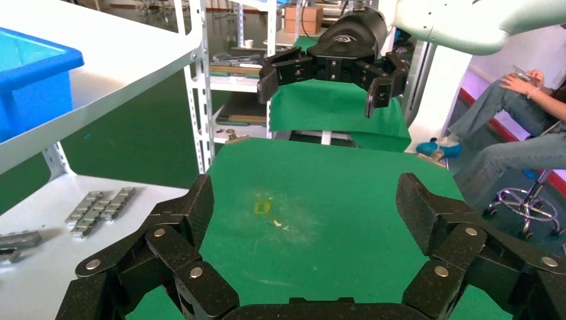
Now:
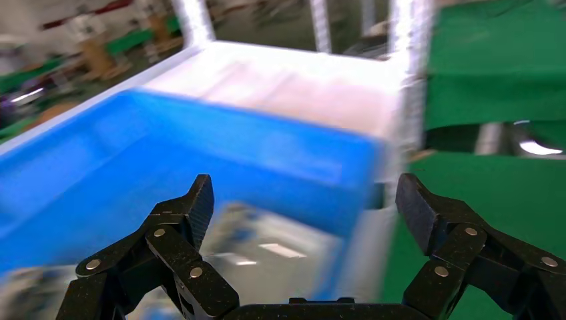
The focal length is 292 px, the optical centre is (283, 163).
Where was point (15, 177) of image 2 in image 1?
out of view
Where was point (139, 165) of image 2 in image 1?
out of view
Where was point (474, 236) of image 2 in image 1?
on the gripper
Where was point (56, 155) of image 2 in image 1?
out of view
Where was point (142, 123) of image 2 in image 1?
out of view
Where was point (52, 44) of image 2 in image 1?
out of view
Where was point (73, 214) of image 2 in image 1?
out of view
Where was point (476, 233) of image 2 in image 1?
on the gripper
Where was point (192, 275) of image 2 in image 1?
on the gripper
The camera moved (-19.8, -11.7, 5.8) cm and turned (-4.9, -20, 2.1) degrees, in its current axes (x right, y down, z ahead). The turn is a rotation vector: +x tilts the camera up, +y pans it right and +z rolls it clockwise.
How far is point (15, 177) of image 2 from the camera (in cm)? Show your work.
Same point in image 1: out of view, so can't triangulate
Depth by eye ≈ 38.6 cm
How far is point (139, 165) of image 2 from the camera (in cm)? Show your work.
Same point in image 1: out of view, so can't triangulate
Depth by eye ≈ 47.1 cm
